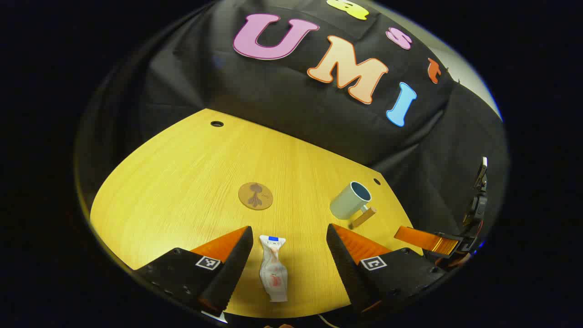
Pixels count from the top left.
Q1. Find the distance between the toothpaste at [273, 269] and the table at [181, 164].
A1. 323 millimetres

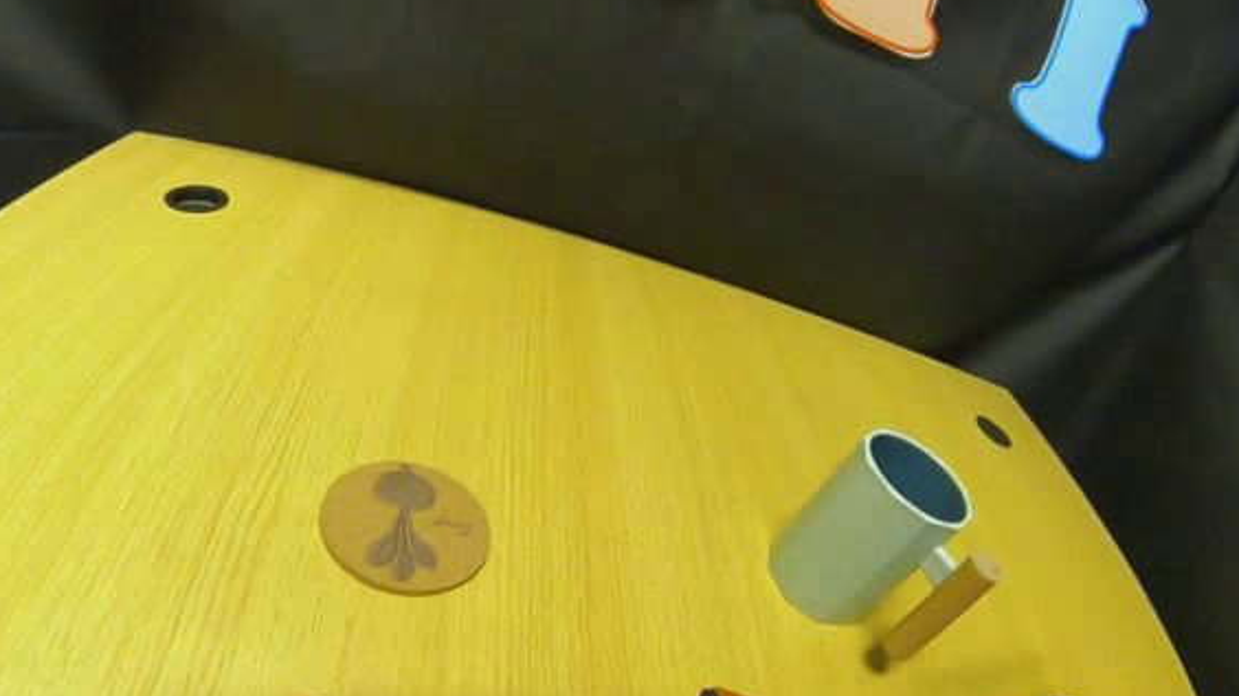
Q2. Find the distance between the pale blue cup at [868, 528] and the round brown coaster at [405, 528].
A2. 223 millimetres

